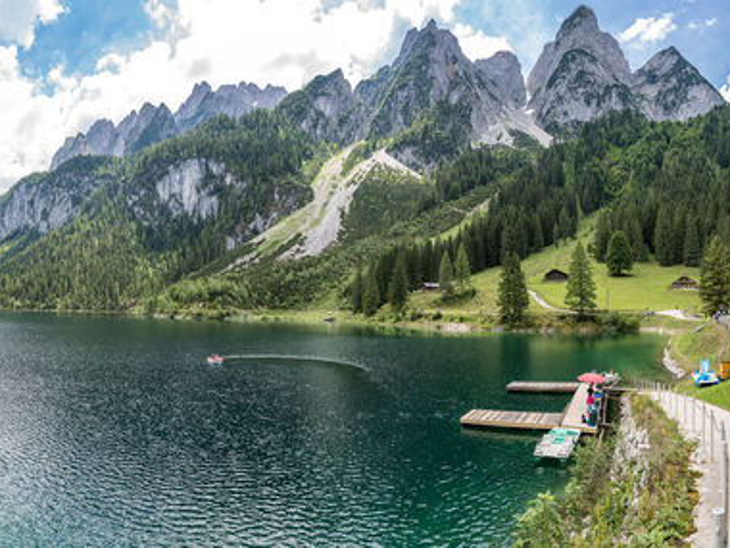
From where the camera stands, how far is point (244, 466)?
34.9 meters

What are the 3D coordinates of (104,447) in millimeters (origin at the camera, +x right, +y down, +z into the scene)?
(-20409, 13559, 38008)

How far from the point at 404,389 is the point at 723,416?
104ft

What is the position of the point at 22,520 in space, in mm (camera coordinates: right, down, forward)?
(-18451, 13278, 25424)

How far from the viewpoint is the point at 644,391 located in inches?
2003

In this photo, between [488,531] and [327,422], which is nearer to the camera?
[488,531]

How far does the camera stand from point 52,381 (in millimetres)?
63185

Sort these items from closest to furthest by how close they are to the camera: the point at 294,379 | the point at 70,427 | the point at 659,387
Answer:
the point at 70,427 → the point at 659,387 → the point at 294,379

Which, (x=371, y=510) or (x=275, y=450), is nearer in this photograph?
(x=371, y=510)

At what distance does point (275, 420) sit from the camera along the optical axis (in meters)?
47.8

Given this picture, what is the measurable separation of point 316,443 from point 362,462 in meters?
5.63

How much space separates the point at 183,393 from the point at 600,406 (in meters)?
42.5

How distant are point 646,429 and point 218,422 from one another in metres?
32.9

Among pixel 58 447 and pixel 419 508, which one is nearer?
pixel 419 508

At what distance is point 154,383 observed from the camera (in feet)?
208

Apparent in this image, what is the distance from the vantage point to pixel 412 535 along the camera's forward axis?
2614 centimetres

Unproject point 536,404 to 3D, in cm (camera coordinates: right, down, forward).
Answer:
(1683, 1323, 5641)

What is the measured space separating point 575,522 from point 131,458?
93.1 feet

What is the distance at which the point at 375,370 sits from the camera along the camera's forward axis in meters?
75.0

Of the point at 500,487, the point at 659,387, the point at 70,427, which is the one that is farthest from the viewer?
the point at 659,387

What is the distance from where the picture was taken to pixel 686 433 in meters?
31.3

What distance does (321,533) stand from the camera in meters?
25.8

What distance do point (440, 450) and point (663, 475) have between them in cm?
1798
